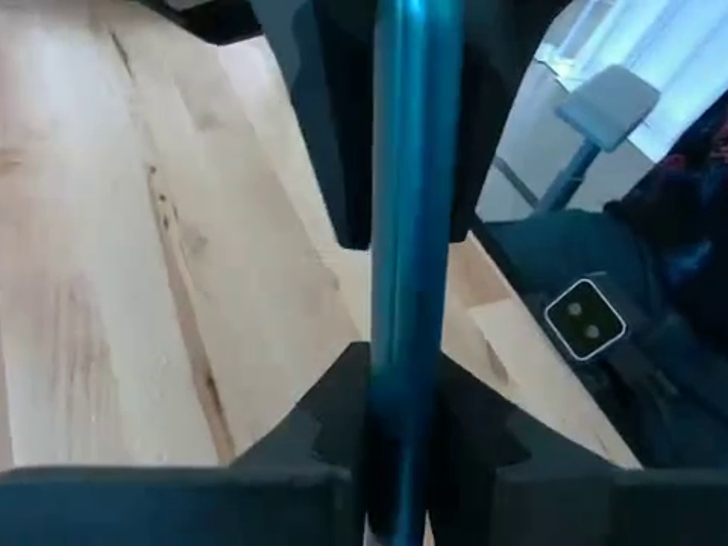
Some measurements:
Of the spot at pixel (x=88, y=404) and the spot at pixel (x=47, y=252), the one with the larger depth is the spot at pixel (x=47, y=252).
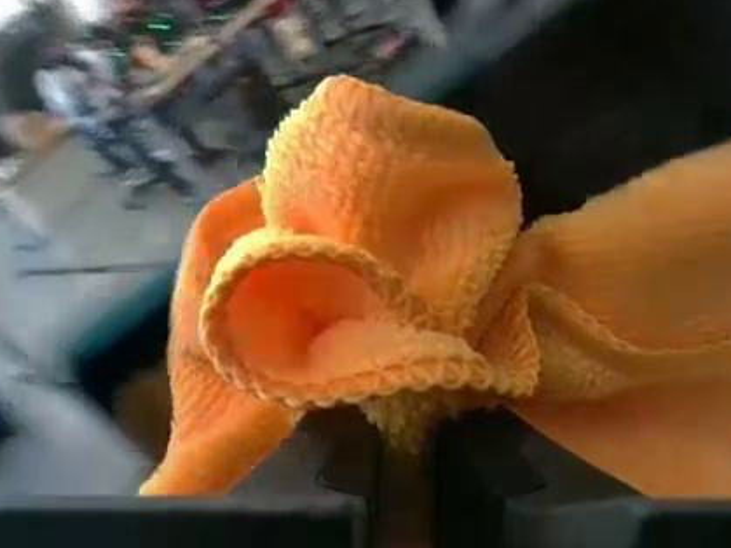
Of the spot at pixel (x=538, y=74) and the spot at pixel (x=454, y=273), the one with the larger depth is the spot at pixel (x=538, y=74).
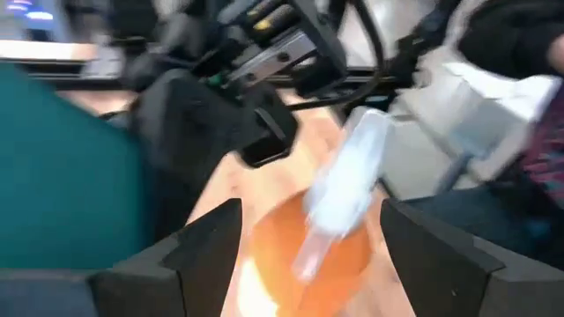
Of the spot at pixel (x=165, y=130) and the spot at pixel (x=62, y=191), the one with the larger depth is the spot at pixel (x=165, y=130).
